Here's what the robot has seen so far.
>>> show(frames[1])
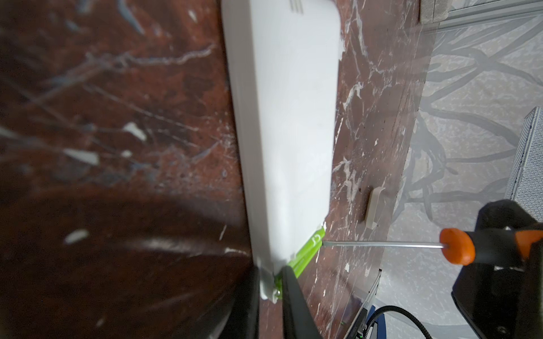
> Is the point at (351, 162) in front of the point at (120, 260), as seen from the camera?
Nope.
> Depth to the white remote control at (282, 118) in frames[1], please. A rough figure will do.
3 inches.
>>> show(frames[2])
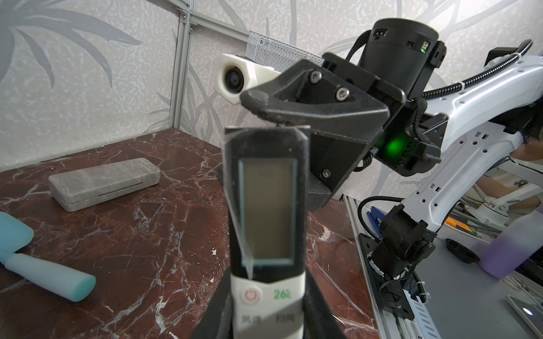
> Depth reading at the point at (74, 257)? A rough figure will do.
10 inches.
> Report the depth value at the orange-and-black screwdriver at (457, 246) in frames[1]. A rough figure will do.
4 inches.
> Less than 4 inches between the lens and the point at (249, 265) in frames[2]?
Yep.
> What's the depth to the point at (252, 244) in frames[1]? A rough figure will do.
4 inches.
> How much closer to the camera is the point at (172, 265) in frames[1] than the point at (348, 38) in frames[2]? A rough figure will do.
20 inches.
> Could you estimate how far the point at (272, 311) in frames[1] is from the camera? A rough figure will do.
5 inches.
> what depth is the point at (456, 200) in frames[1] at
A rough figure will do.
20 inches.
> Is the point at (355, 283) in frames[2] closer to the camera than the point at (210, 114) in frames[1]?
Nope.
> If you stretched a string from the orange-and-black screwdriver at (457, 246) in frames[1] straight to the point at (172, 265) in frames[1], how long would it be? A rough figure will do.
5 inches.
